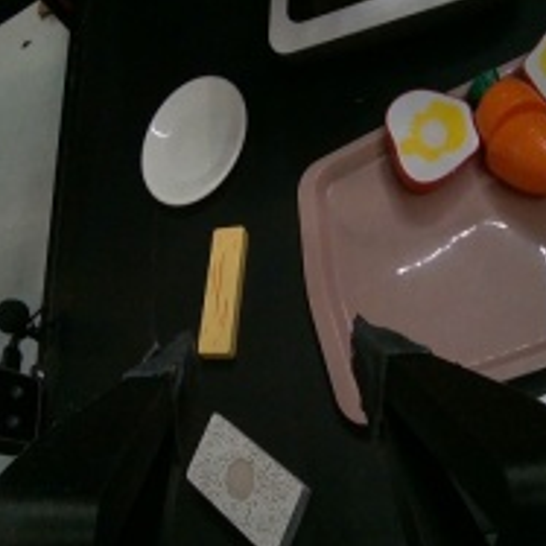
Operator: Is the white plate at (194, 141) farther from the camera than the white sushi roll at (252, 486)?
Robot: Yes.
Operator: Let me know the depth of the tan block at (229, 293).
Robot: Around 34.2 centimeters.
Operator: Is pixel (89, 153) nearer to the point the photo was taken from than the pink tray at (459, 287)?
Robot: No.
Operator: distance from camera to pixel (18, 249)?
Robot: Around 147.7 centimeters.
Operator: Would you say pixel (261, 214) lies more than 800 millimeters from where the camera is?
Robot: No.
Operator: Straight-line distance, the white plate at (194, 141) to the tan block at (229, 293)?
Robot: Around 13.1 centimeters.
